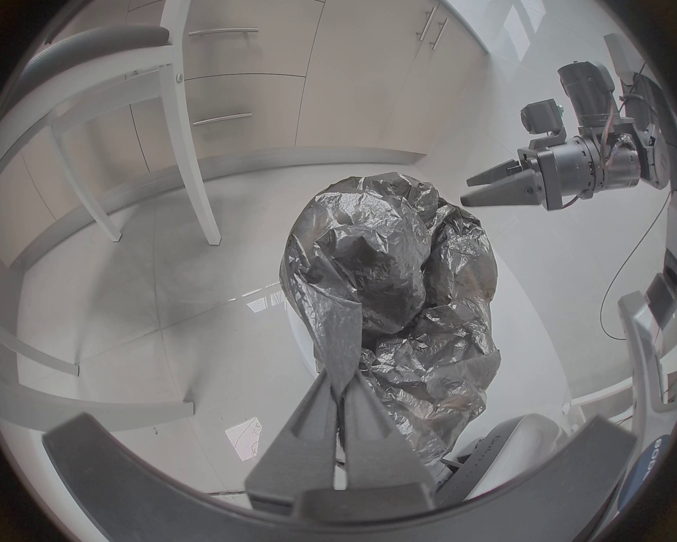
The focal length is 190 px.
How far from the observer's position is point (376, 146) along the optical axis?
0.712 m

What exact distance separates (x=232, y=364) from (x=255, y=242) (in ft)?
0.939

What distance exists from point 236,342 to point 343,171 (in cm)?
73.7

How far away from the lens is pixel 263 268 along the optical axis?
41.1cm

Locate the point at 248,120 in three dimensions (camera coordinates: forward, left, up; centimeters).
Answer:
(39.5, 24.7, 41.4)

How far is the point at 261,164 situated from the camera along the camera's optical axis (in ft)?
1.918

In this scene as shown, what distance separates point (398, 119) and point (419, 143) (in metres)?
0.244

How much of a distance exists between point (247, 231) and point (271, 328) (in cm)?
26.0

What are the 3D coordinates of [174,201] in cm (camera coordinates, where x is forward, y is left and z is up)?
(43.1, 49.6, 21.1)

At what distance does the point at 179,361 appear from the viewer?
258 millimetres

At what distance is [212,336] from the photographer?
30.4 cm

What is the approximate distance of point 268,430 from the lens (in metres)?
0.245

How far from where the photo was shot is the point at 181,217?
1.353ft

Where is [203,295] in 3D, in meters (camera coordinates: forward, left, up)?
(0.338, 0.284, -0.052)

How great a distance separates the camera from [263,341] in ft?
1.083

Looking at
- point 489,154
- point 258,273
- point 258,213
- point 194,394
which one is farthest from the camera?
point 489,154

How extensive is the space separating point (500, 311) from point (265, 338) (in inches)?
29.90

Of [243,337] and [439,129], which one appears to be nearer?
[243,337]

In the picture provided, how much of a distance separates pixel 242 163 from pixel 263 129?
5.99 inches

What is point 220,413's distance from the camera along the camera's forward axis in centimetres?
23.6

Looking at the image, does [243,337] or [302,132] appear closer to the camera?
[243,337]

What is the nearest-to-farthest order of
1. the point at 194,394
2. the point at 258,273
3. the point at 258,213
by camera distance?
the point at 194,394
the point at 258,273
the point at 258,213

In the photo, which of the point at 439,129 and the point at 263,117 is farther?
the point at 439,129
